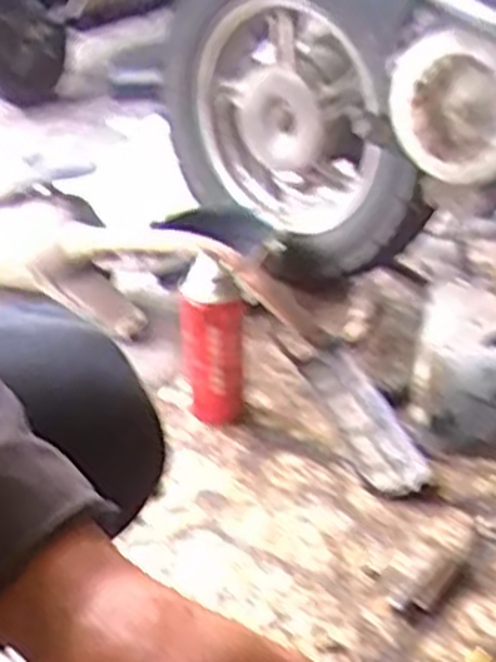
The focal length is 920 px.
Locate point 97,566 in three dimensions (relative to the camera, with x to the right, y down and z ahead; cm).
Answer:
(-4.8, 7.4, 28.4)

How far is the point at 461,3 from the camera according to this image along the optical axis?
0.678 metres

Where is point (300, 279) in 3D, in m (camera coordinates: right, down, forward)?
(0.065, -0.062, 1.168)

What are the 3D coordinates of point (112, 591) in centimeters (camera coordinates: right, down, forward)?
(-4.2, 8.0, 27.7)

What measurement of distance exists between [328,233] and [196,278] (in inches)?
12.65

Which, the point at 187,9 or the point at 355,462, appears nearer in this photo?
the point at 355,462

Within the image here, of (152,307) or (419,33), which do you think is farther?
(152,307)

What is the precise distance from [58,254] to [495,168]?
1.789 ft

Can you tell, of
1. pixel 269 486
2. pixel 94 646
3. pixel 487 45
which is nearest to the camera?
pixel 94 646

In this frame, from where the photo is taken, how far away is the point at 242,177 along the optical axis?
120.0 cm

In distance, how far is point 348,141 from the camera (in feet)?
3.502

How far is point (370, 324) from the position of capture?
103.0 centimetres

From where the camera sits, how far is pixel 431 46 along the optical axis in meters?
0.845

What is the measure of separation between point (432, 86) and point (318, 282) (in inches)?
13.54

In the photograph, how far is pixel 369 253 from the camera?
1080 mm

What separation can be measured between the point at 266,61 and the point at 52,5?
1.563m

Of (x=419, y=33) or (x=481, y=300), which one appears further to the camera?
(x=481, y=300)

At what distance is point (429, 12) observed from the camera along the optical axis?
2.778 ft

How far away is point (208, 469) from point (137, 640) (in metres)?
0.603

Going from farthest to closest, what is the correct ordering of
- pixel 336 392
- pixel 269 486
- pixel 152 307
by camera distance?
1. pixel 152 307
2. pixel 336 392
3. pixel 269 486

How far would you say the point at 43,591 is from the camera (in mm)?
283

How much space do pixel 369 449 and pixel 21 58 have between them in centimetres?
193.6

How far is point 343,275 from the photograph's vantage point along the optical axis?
1.132 meters
